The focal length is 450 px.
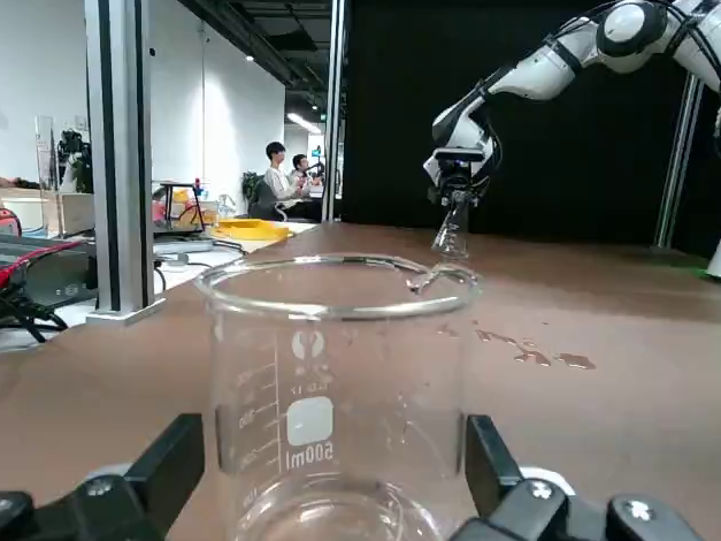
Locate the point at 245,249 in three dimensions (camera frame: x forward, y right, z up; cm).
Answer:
(94.8, -24.4, 4.5)

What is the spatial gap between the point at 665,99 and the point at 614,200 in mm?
345

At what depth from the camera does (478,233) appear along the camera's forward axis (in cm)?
156.5

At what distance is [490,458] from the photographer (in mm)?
109

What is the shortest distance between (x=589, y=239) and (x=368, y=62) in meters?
0.97

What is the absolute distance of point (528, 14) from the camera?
143.1 cm

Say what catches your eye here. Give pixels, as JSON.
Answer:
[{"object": "beaker", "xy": [313, 386]}]

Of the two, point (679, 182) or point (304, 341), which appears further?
point (679, 182)

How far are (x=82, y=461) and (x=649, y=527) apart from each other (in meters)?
0.25

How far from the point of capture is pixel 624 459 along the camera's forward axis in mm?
264

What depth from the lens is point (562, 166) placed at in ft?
4.94

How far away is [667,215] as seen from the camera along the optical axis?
148.7 cm

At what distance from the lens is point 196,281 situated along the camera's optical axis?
628 millimetres

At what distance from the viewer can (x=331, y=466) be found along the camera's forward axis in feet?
0.51

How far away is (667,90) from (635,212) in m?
0.39

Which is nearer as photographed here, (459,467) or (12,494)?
(12,494)

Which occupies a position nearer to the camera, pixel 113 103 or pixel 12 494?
pixel 12 494

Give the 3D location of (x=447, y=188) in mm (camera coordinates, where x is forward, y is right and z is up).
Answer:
(935, 182, 172)
